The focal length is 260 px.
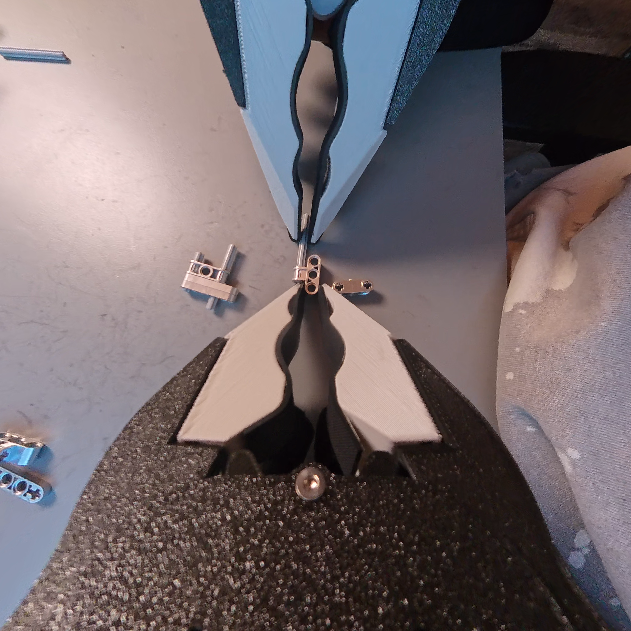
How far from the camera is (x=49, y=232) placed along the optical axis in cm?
15.3

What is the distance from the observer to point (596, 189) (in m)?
0.172

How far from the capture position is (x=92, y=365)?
141mm

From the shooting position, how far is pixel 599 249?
12.2 centimetres

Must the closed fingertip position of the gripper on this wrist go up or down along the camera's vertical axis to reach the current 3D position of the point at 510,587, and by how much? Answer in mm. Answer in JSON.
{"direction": "down", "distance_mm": 56}

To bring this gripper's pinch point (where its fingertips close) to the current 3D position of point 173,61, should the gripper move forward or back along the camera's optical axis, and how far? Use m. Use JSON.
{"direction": "forward", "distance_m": 0.025}

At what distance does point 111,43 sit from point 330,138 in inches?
7.33

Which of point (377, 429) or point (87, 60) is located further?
point (87, 60)

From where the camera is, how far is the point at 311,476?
0.177ft

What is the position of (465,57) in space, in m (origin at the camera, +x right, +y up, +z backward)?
(0.109, 0.187, -0.192)

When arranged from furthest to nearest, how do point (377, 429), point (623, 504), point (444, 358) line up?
point (444, 358) > point (623, 504) > point (377, 429)

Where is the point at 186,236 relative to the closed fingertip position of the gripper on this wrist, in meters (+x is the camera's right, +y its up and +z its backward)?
(-0.076, 0.033, -0.005)

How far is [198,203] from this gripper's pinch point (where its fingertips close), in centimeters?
8.9

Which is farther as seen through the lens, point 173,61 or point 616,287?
point 173,61

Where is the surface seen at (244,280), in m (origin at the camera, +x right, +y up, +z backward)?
(-0.042, 0.021, -0.155)

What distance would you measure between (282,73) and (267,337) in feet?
0.335

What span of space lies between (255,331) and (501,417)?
0.124 meters

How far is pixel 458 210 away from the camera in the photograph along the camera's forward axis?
6.70 inches

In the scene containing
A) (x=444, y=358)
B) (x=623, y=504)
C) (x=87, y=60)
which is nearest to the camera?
(x=623, y=504)

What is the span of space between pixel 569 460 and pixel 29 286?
271 millimetres

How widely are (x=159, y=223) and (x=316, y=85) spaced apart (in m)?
0.141

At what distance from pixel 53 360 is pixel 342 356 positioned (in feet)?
0.511

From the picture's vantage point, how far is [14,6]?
177 millimetres

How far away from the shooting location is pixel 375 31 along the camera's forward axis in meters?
0.096

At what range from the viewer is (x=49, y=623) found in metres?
0.038

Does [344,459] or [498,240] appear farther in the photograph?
[498,240]

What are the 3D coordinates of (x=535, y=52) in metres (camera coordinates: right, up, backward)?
(0.201, 0.241, -0.242)
